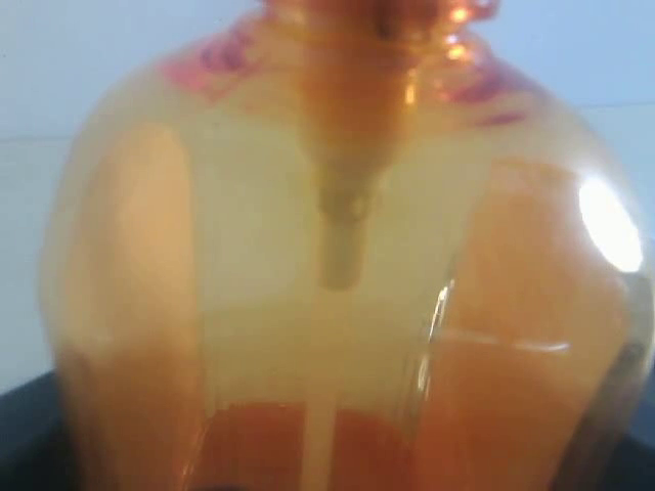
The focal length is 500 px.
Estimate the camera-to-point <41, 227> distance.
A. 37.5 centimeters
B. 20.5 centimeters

A. 37.5 centimeters

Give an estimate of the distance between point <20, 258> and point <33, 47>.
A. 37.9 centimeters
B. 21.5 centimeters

B. 21.5 centimeters

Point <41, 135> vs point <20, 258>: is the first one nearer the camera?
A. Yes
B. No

B. No

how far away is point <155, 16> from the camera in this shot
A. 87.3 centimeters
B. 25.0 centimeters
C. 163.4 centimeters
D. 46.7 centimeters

D. 46.7 centimeters

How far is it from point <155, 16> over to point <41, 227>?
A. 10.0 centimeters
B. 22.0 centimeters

B. 22.0 centimeters

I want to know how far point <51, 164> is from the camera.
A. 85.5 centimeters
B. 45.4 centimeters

B. 45.4 centimeters

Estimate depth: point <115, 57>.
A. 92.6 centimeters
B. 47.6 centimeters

B. 47.6 centimeters

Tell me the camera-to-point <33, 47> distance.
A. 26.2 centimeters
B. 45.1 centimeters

B. 45.1 centimeters

